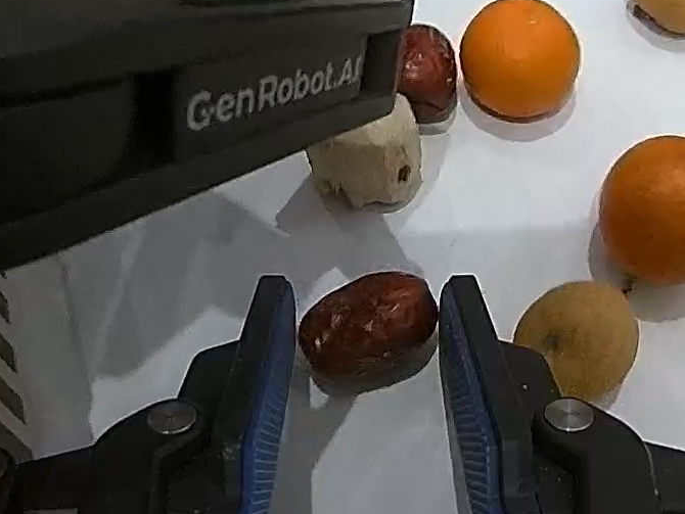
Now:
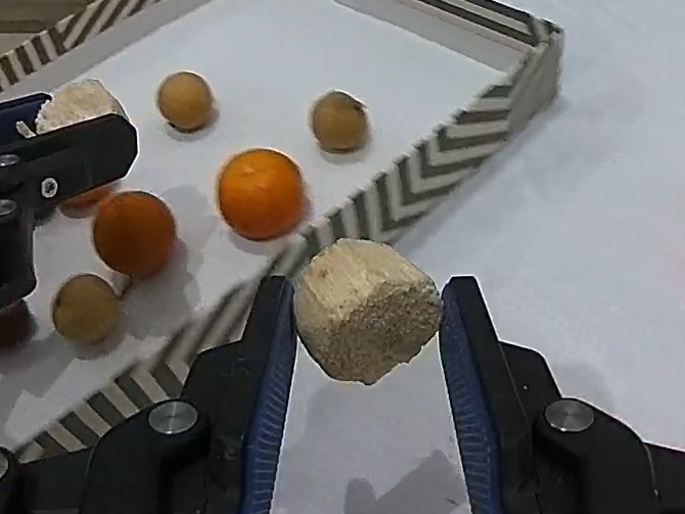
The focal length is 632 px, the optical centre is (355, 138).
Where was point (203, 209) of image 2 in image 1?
out of view
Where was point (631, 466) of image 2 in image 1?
on the gripper
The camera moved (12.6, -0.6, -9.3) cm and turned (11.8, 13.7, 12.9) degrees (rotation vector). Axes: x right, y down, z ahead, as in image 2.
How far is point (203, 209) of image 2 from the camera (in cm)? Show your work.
Same point in image 1: out of view, so can't triangulate
Depth ≈ 25.3 cm
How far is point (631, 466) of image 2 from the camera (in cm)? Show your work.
Same point in image 1: it moves with the camera, so can't triangulate
Depth ≈ 6.5 cm
